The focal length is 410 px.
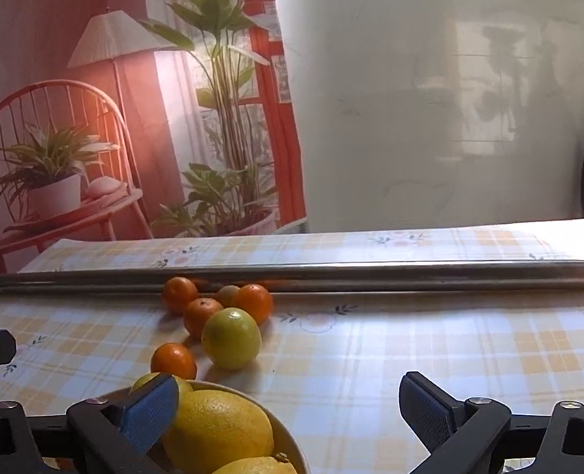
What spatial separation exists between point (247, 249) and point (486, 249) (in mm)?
282

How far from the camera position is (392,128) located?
4.429 feet

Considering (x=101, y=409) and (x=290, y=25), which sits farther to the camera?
(x=290, y=25)

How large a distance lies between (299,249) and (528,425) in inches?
16.33

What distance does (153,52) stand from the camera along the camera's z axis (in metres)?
0.933

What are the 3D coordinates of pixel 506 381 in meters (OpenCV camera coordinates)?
(0.150, 0.097, 0.248)

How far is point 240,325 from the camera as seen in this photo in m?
0.296

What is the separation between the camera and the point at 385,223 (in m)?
1.497

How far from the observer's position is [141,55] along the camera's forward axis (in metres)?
0.918

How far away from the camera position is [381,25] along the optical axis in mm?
1208

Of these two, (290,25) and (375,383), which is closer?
(375,383)

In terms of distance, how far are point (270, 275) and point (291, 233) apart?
94.1 cm

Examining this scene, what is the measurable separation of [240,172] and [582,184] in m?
1.128

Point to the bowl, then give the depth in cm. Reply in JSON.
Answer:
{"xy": [292, 440], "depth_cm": 20.5}

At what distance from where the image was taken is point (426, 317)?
331mm

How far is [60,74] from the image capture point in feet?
2.683

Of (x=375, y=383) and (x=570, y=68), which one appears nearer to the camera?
(x=375, y=383)

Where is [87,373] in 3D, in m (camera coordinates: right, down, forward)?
(-0.183, 0.118, 0.321)
